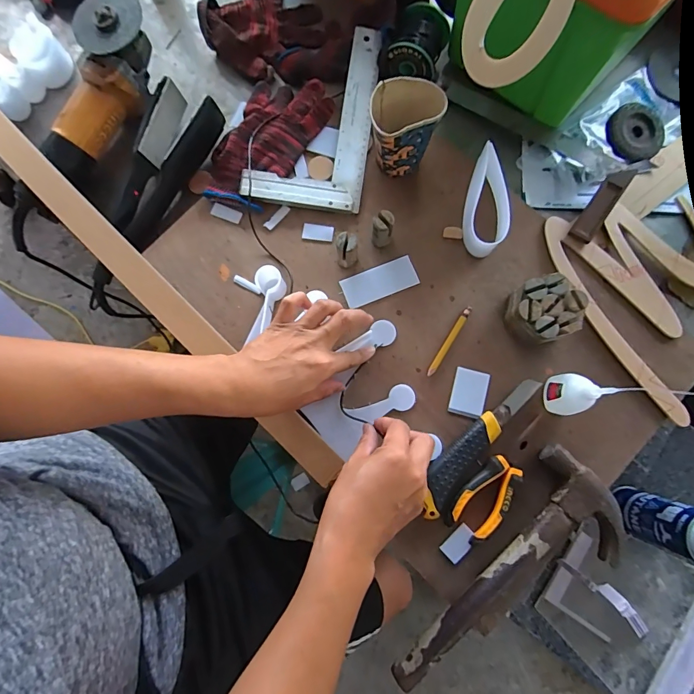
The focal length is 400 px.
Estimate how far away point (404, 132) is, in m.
0.447
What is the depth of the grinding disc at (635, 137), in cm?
53.0
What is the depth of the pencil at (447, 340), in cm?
47.9
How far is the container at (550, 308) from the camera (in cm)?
45.9
